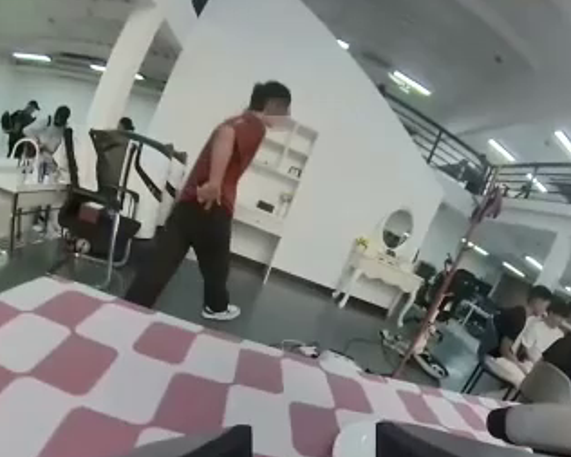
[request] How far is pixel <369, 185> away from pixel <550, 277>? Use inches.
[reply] roughly 120.8 inches
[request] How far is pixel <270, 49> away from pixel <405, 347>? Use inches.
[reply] roughly 151.9 inches
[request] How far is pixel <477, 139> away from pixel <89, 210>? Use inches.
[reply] roughly 353.9 inches
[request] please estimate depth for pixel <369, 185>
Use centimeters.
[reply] Somewhere near 360.8 centimeters.
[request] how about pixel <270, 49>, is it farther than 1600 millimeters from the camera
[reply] Yep
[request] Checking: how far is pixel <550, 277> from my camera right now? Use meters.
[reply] Close to 2.957 meters.
